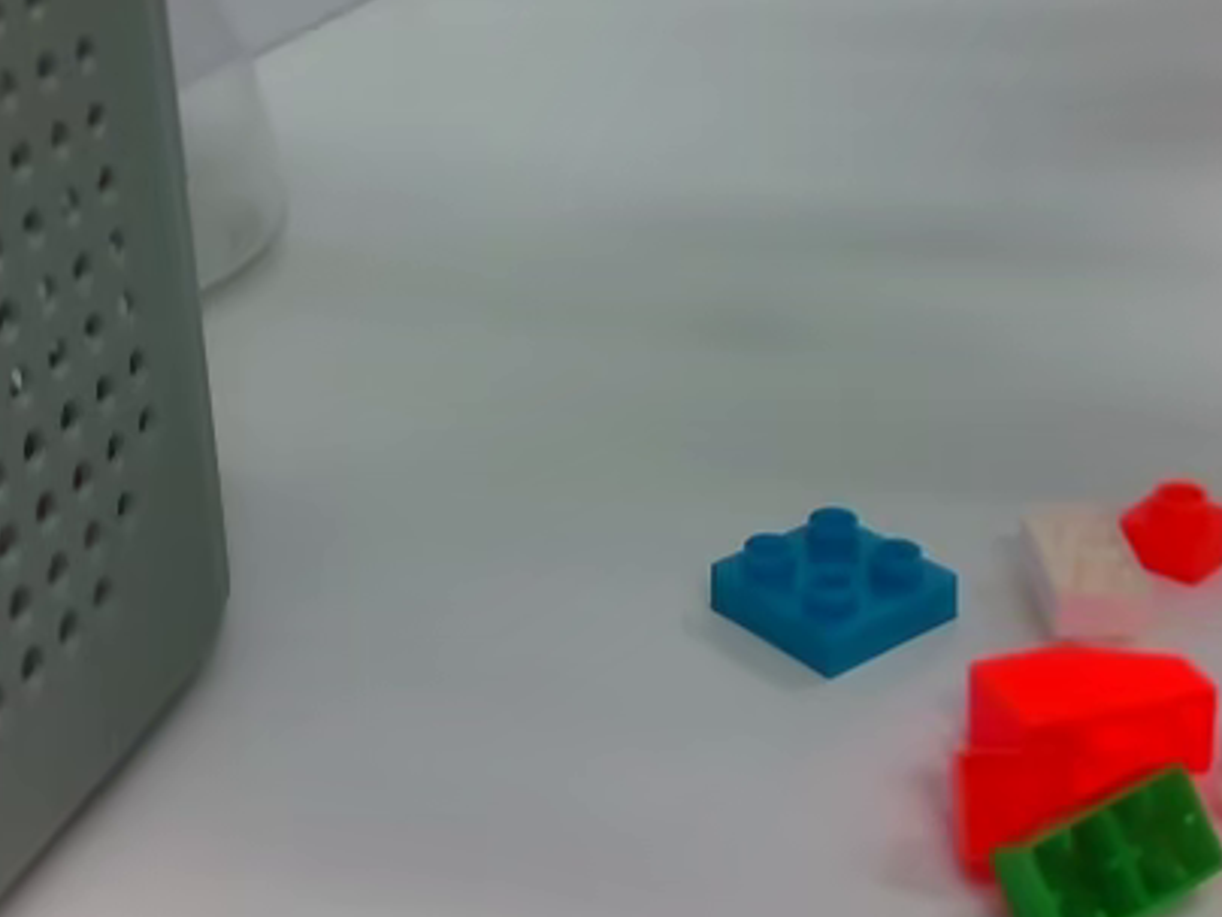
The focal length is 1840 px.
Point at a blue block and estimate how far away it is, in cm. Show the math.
Location: (833, 591)
Edge pixels: (750, 540), (915, 636)
Apparent size = sqrt((915 - 750)**2 + (636 - 540)**2) = 191 px
Physical size ~ 3.3 cm
Depth = focal length * physical size / apparent size = 1840 * 3.3 / 191 = 31.8 cm
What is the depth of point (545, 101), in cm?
67.1
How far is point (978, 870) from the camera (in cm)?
26.8
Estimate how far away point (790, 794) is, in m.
0.291
